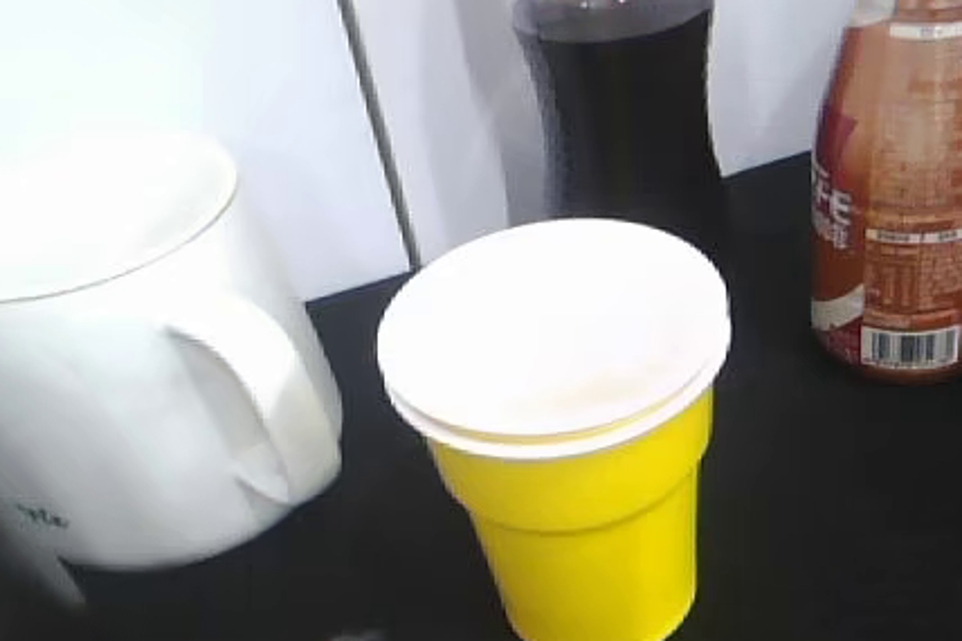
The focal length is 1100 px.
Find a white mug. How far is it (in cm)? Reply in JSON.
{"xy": [149, 401], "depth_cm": 25.8}
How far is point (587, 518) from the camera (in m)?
0.212
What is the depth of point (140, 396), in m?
0.256
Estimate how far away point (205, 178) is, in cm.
28.3
